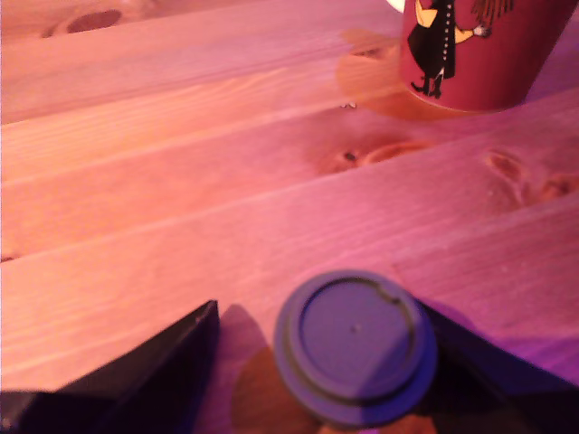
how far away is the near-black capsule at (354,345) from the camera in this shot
That's 88 mm.
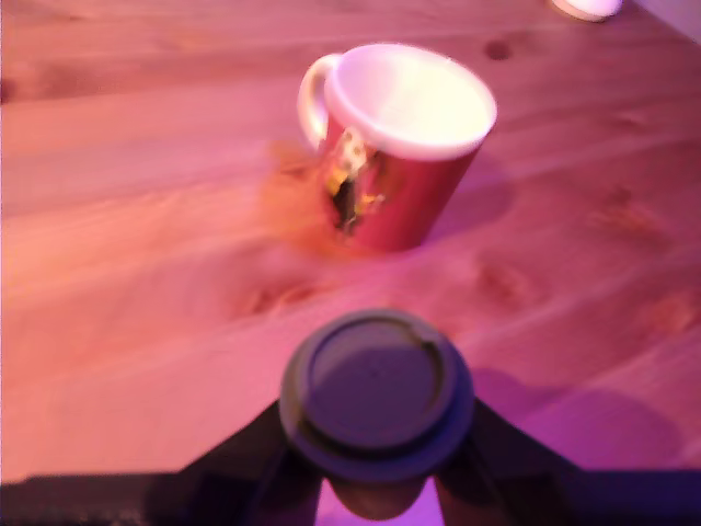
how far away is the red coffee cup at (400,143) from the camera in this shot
That's 214 mm.
